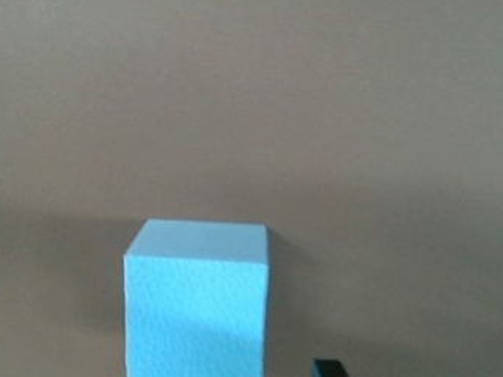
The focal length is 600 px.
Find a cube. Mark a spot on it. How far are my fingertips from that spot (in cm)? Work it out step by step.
Where the fingertips would meet: at (141, 371), depth ≈ 16.4 cm
Cube: at (198, 305), depth ≈ 24.0 cm
Forward = object depth - fingertip depth = 24.0 - 16.4 = 7.6 cm
Right of the fingertips ≈ 1.8 cm
Down from the fingertips ≈ 0.1 cm
Distance = sqrt(forward^2 + right^2 + down^2) = sqrt(7.6^2 + 1.8^2 + 0.1^2) = 7.8 cm
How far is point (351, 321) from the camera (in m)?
0.300
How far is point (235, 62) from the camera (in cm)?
28.7
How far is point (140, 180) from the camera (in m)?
0.301
